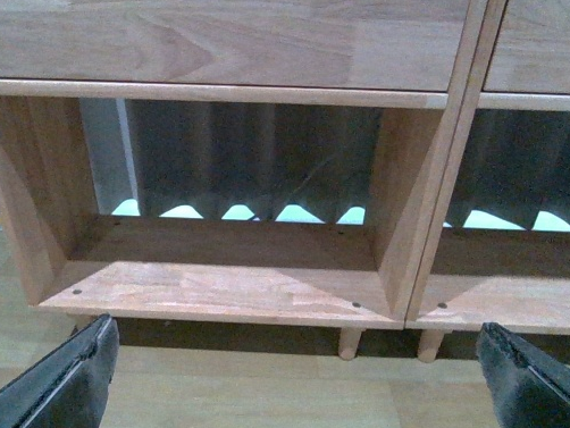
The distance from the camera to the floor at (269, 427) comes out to 26 in.
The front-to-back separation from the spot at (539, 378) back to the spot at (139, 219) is 33 in.
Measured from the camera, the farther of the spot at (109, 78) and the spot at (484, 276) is the spot at (484, 276).
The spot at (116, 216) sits 36 in from the camera.
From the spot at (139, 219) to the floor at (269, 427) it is 19 in.
